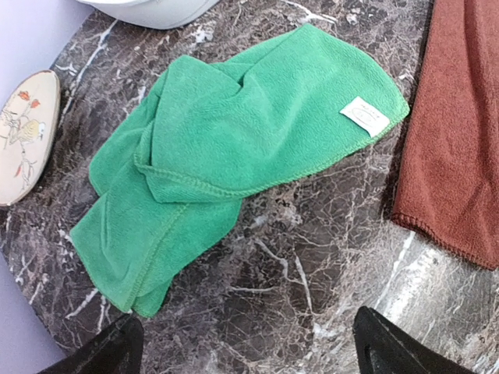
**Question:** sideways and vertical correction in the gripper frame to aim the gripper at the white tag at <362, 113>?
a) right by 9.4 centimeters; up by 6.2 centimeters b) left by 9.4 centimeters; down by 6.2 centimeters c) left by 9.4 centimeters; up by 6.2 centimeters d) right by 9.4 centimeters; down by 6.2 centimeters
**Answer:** a

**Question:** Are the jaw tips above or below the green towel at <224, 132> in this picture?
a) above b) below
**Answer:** b

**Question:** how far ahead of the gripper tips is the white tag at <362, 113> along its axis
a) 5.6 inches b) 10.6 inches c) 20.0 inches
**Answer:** a

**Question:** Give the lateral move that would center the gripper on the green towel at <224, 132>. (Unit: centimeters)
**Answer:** Left by 1.7 centimeters.

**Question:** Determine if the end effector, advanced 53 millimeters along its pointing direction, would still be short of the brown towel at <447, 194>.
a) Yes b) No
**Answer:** a

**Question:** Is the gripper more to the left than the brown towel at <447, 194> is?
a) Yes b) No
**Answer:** a

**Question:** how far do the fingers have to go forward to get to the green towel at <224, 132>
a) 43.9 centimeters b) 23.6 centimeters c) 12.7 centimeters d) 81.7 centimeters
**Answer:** c

